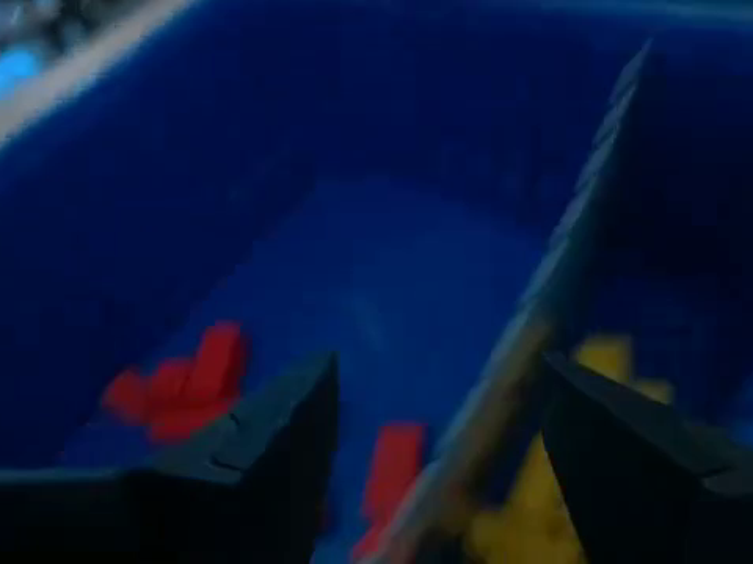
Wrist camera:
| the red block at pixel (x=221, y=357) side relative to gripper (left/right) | Left |
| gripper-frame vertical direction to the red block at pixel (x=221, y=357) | Down |
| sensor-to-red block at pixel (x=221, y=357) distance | 39.9 centimeters |
